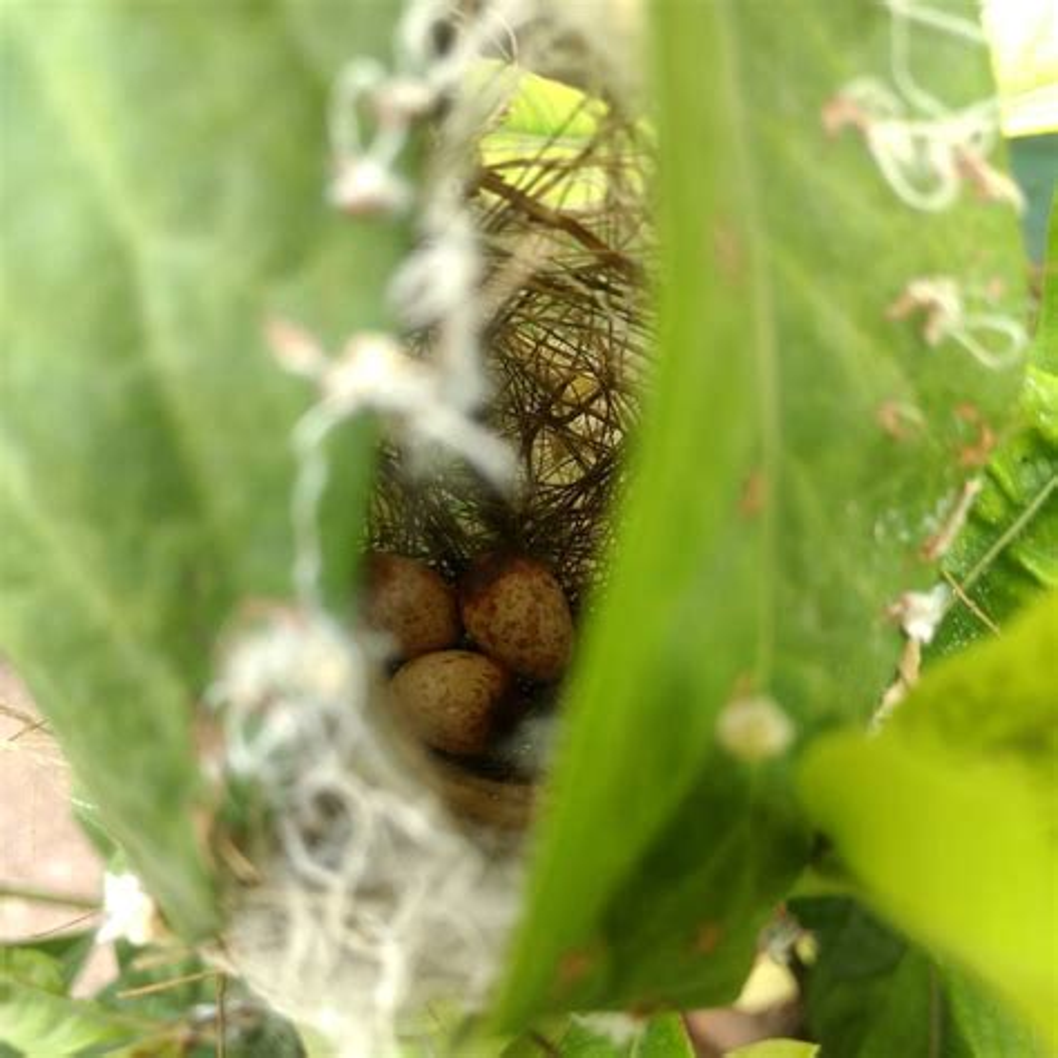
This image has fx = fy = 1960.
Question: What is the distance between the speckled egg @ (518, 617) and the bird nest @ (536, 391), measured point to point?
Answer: about 27 millimetres

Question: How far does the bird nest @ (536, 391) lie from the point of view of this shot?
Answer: about 231 millimetres

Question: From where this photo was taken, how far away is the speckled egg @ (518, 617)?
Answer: about 228 millimetres

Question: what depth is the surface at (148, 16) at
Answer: about 131 millimetres

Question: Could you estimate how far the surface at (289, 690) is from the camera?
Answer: about 139 millimetres

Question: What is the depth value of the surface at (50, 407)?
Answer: about 134 millimetres

